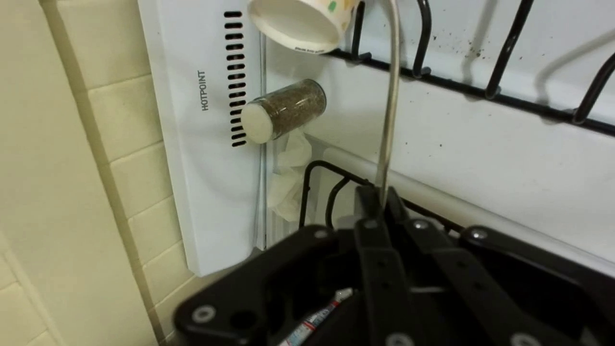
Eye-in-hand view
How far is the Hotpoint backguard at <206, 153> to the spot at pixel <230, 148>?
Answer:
about 2.9 cm
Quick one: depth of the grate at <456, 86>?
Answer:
about 29.7 cm
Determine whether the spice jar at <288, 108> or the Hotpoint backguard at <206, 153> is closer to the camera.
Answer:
the spice jar
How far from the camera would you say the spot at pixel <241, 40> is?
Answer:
about 36.5 cm
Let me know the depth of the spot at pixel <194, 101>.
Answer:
about 37.4 cm
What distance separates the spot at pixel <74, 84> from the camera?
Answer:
about 32.5 cm
